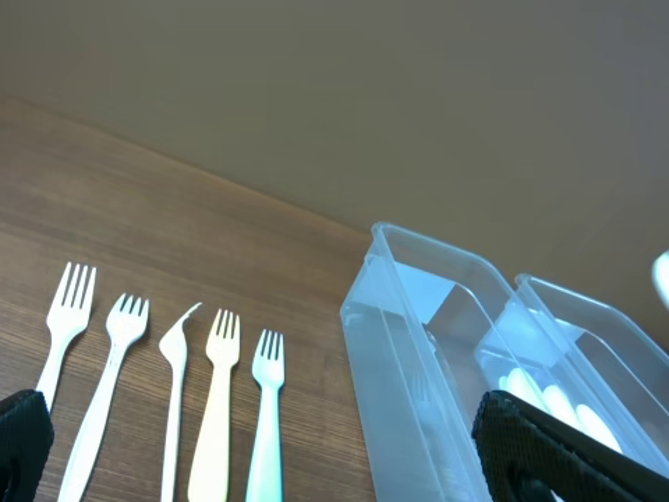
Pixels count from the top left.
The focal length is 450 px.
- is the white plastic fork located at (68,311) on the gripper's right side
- No.
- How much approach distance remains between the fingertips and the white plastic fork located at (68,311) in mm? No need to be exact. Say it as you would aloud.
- Two hundred millimetres.
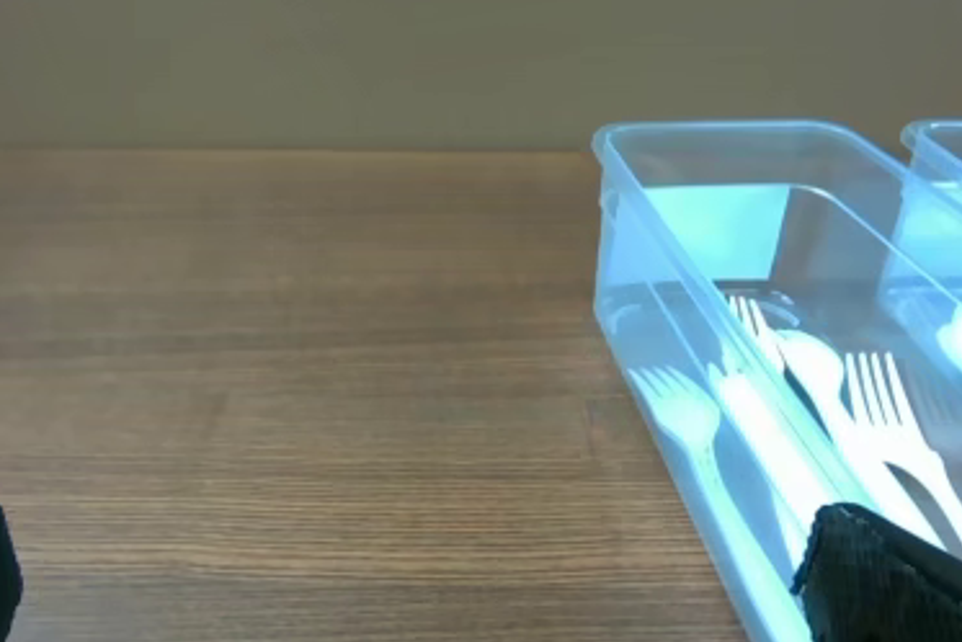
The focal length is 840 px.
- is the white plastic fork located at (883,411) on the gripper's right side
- Yes.
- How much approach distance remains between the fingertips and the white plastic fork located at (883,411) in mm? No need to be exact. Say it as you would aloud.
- Two hundred thirty-six millimetres.
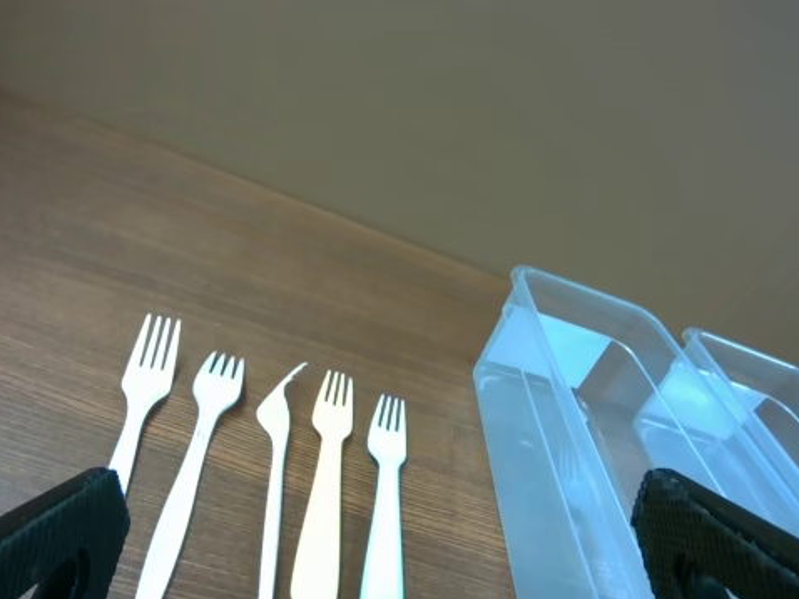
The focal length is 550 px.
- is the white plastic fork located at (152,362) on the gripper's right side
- No.
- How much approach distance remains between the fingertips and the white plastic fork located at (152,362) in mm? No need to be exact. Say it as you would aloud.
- Two hundred twelve millimetres.
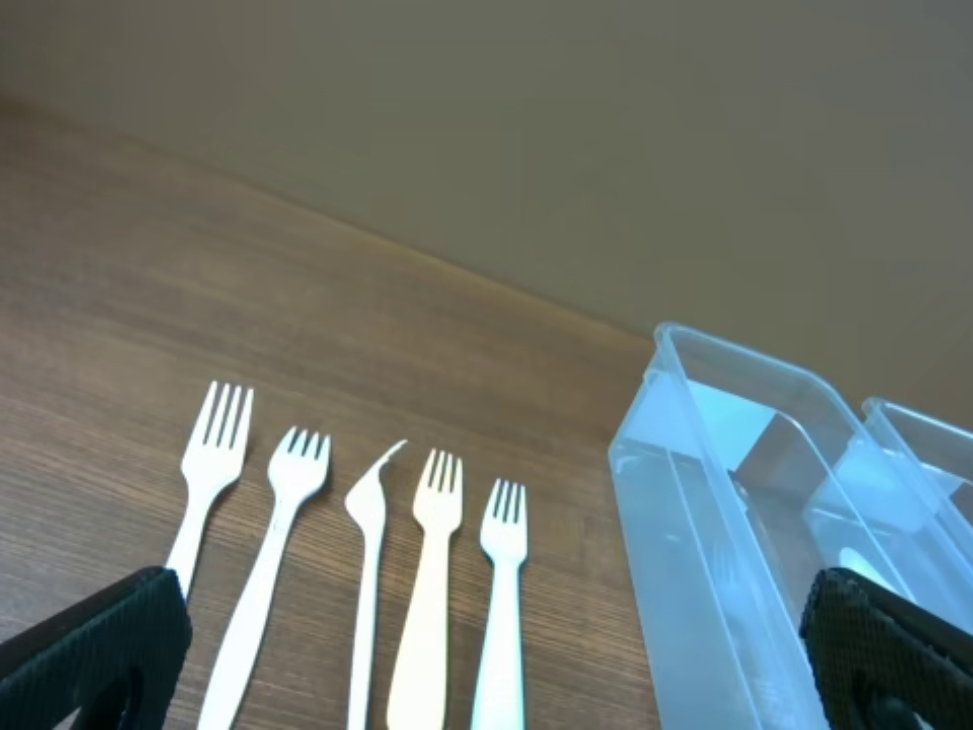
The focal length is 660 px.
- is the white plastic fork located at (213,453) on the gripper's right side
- No.
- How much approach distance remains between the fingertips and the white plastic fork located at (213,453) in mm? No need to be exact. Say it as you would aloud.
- Two hundred millimetres.
